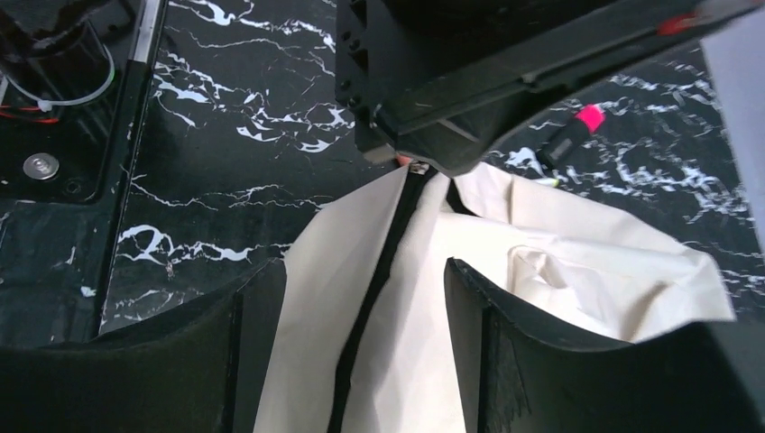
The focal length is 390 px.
To shift a digital zoom from framing the black zipper at column 412, row 184 to framing the pink-and-black marker at column 577, row 131, which horizontal direction must the view pan in the image, right or left? Return JSON.
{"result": "right"}
Interpolating halfway from the black zipper at column 412, row 184 toward the pink-and-black marker at column 577, row 131, is the new point to the right or left of where you started? Return JSON.
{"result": "right"}
To make 'the black zipper at column 412, row 184 is ___ the camera than the pink-and-black marker at column 577, row 131' true, which would you put in the blank, farther from or closer to? Return JSON.
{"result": "closer to"}
